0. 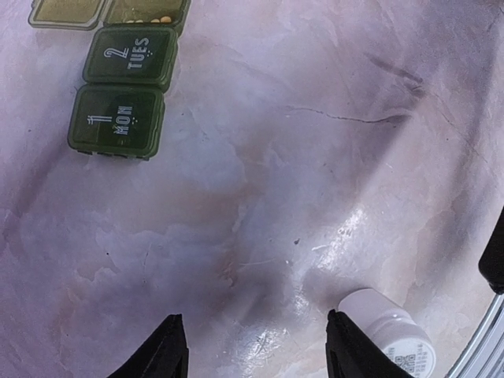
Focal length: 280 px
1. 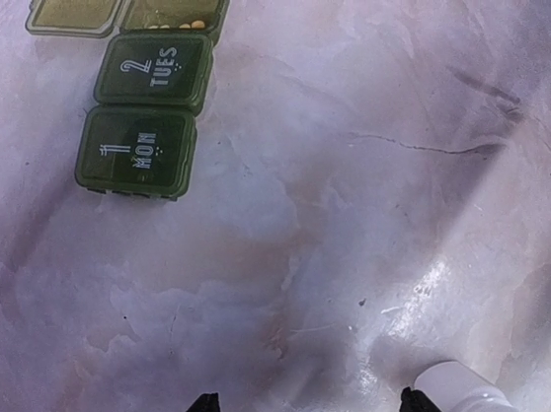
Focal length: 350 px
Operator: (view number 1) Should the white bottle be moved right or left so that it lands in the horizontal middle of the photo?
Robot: left
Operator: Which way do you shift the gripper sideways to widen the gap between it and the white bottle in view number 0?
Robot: left
